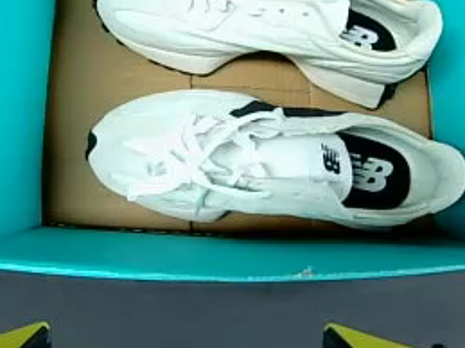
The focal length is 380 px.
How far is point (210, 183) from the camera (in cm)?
24.3
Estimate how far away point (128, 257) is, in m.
0.21
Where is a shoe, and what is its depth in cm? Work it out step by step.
Location: (191, 155)
Edges: (275, 213), (279, 107)
Size in pixels = √((279 - 275)² + (213 - 107)²) = 106 px
Physical size ≈ 7.2 cm
Distance = focal length × physical size / size in pixels = 380 × 7.2 / 106 = 25.8 cm
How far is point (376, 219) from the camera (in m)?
0.25
